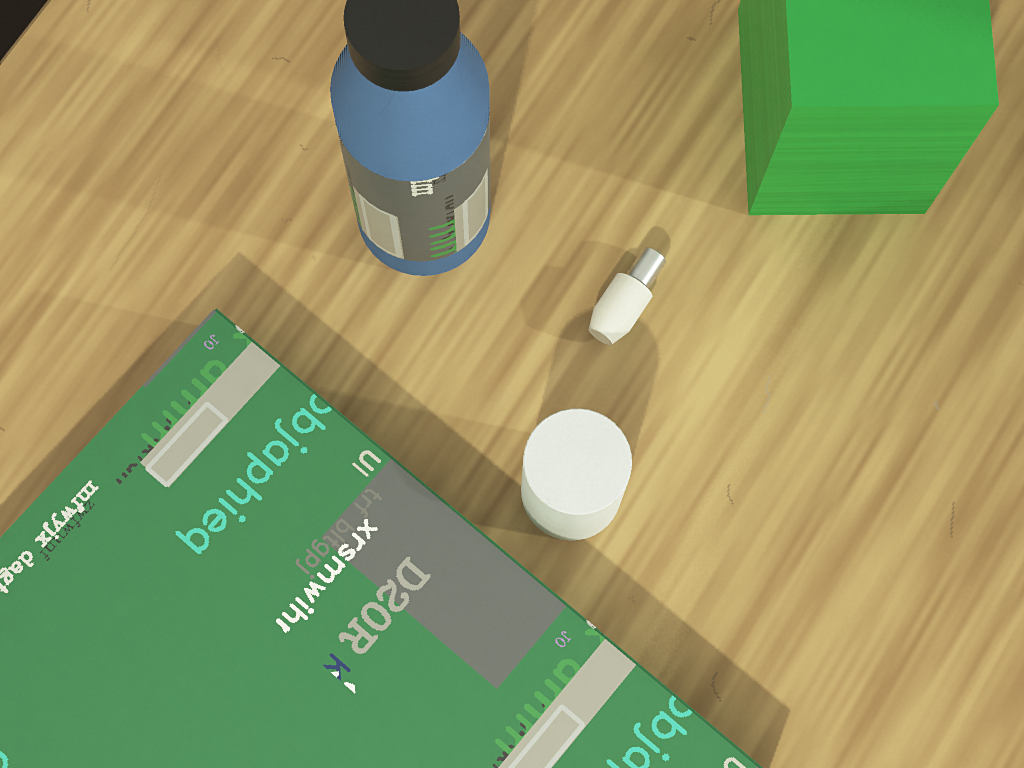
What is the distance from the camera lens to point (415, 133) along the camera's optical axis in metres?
0.47

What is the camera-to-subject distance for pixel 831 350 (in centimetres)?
57.2

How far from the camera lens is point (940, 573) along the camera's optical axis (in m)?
0.55

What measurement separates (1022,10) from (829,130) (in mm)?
135

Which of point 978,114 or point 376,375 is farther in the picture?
point 376,375

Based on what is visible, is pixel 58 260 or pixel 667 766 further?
pixel 58 260

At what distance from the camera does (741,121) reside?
0.59m

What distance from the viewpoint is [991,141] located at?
1.943 ft

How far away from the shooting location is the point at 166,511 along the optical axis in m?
0.53

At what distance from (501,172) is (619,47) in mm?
62

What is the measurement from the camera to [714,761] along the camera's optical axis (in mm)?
511

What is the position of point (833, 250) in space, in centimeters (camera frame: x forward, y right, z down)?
(58.1, 10.8, -4.5)

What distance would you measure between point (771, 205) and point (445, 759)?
21.1 centimetres

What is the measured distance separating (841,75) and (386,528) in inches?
7.52

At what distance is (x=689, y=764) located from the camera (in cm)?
51.0

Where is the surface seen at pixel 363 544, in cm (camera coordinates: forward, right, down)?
(52.6, -4.5, 4.9)
